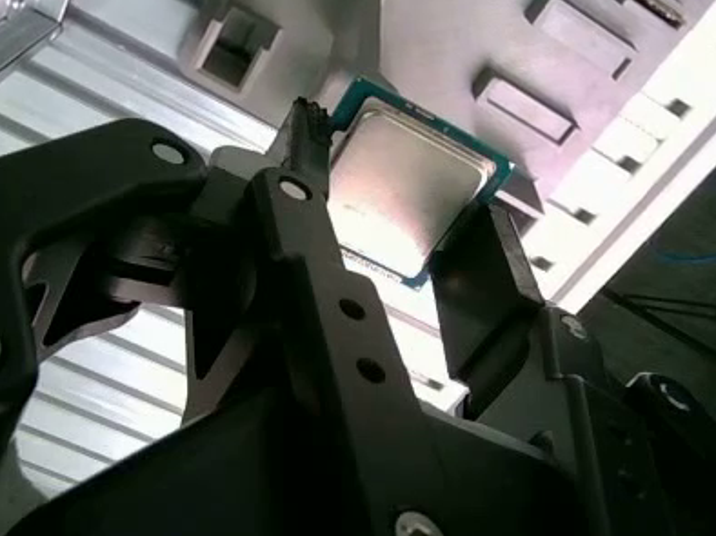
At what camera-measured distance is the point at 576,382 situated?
105 millimetres

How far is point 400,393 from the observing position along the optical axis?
0.269 ft

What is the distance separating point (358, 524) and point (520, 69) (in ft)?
1.131

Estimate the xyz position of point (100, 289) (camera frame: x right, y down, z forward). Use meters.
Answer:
(-0.038, 0.003, 0.107)

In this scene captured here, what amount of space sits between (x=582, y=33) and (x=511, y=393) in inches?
11.27

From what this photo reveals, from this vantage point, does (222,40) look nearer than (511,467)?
No

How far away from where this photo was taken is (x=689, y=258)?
4.795 feet

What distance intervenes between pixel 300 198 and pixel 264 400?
0.133ft

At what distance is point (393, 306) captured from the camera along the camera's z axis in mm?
471

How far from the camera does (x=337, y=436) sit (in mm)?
72

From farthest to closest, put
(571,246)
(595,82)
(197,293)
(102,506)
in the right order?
1. (571,246)
2. (595,82)
3. (197,293)
4. (102,506)

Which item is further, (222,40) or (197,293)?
(222,40)

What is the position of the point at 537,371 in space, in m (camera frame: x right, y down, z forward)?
(0.028, 0.016, 0.114)

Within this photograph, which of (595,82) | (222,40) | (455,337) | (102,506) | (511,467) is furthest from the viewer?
(595,82)

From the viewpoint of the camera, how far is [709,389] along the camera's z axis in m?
1.608

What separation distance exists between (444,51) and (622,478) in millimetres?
313

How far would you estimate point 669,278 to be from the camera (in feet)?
4.877

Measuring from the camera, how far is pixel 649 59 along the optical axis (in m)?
0.368

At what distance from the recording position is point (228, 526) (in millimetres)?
66

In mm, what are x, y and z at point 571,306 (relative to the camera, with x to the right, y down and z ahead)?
(138, 24, 470)

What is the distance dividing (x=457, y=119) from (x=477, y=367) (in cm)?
27.6

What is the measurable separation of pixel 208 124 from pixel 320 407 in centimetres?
35.0
